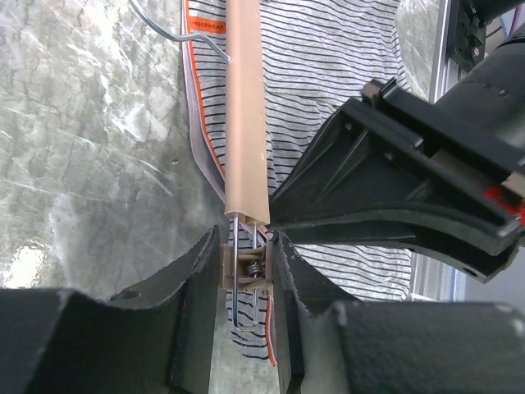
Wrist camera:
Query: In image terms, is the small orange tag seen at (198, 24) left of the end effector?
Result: Yes.
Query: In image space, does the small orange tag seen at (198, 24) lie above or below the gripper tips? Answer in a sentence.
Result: The small orange tag seen at (198, 24) appears above the gripper tips in the picture.
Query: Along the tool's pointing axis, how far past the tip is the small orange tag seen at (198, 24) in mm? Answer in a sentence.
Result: That'd be 168 millimetres.
